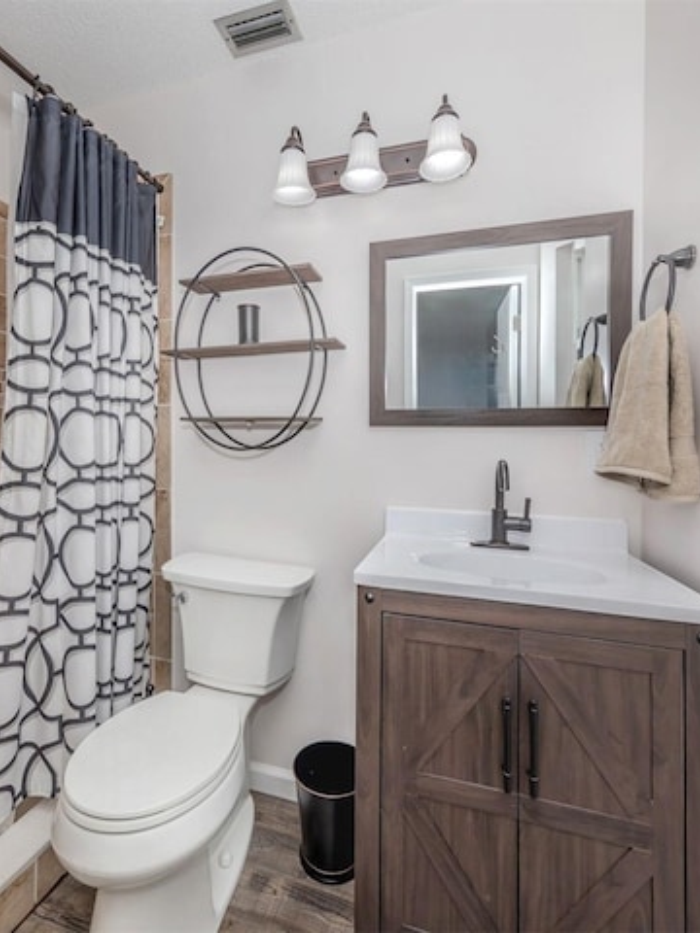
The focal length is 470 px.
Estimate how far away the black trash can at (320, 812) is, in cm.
129.0
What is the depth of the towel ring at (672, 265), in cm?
108.2
